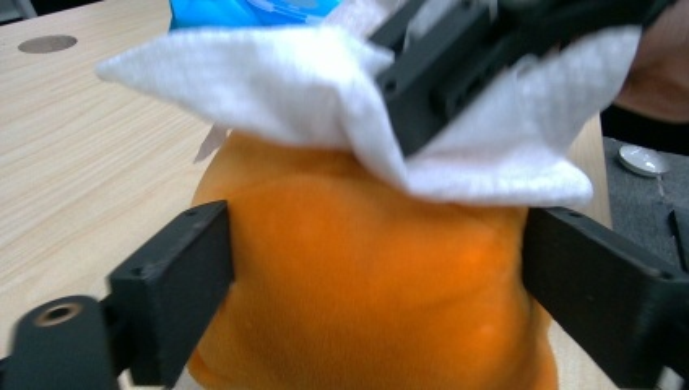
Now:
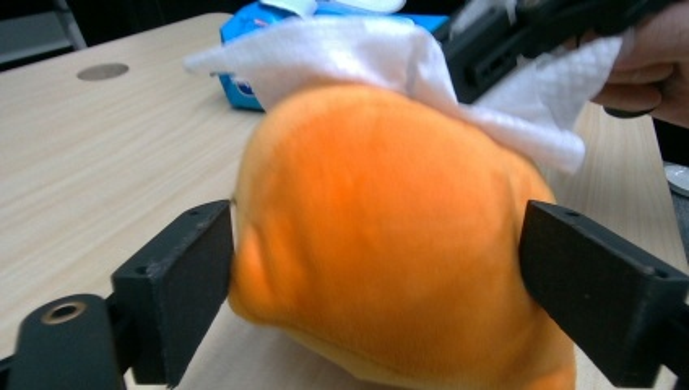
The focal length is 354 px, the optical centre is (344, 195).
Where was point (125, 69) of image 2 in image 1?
[73, 41]
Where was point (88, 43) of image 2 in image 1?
[38, 11]
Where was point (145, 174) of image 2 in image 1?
[93, 150]
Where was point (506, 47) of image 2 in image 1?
moved
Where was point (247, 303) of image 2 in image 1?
hidden
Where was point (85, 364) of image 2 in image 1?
on the gripper
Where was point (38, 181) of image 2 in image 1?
out of view
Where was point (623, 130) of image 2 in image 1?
hidden
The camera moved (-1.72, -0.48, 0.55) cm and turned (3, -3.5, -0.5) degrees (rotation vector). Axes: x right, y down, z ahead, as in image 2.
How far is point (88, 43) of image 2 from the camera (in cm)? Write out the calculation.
Same point in image 1: (38, 11)
Lens distortion: small
Corrected for the turn = (38, 11) rotated by (-3, 3.5, 0.5) degrees = (82, 40)
Disparity in x = 82 - 88 = -6 px, too small to triangulate
Estimated depth: about 166.6 cm
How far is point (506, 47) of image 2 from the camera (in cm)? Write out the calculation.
Same point in image 1: it moved, so can't triangulate
Estimated depth: about 11.6 cm
